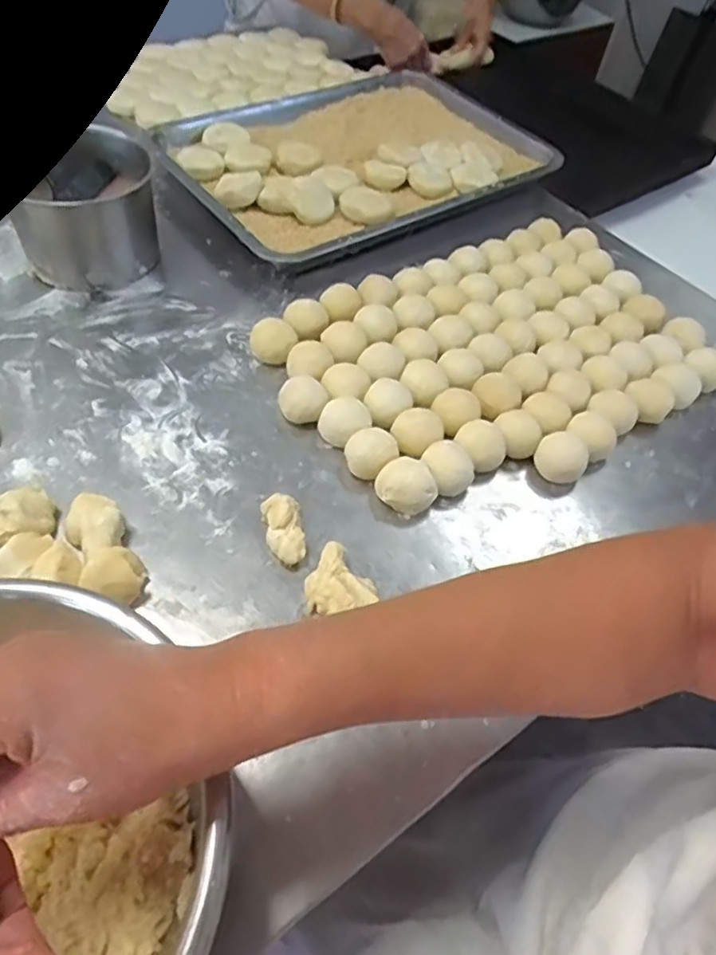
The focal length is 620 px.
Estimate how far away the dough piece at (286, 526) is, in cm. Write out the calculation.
Endpoints: (277, 493), (291, 569)
Real span ~ 6.1 cm
Span in the image = sqrt((291 - 277)**2 + (569 - 493)**2) = 77 px
Distance from the camera = focal length * real span / span in the image = 620 * 6.1 / 77 = 49.1 cm
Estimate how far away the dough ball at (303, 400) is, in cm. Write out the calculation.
Endpoints: (277, 399), (328, 399)
Real span ~ 4.7 cm
Span in the image = 328 - 277 = 51 px
Distance from the camera = focal length * real span / span in the image = 620 * 4.7 / 51 = 57.1 cm
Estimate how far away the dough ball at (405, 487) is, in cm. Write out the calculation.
Endpoints: (382, 468), (432, 505)
Real span ~ 5.2 cm
Span in the image = sqrt((432 - 382)**2 + (505 - 468)**2) = 62 px
Distance from the camera = focal length * real span / span in the image = 620 * 5.2 / 62 = 52.0 cm
